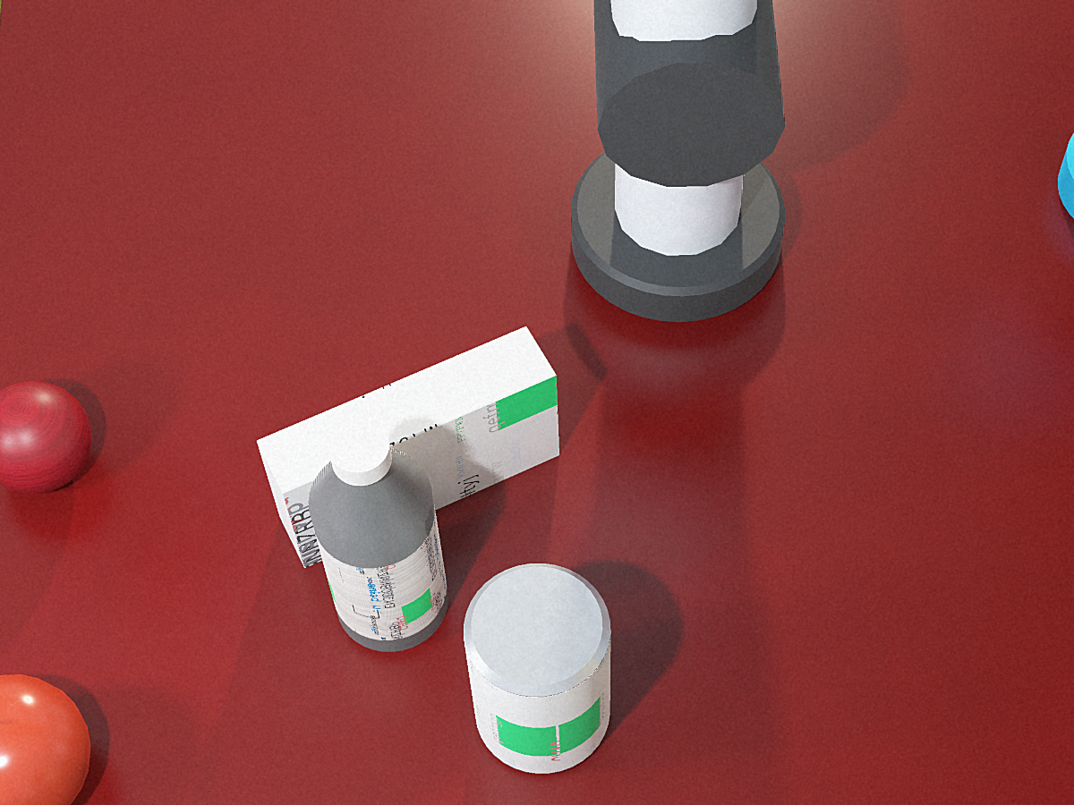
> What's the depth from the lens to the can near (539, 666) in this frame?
886 mm
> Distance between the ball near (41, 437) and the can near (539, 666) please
338 mm
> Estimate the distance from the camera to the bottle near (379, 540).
913 mm
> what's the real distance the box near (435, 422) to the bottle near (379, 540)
102 mm
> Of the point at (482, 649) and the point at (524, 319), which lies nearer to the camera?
the point at (482, 649)
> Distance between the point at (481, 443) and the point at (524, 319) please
135 mm
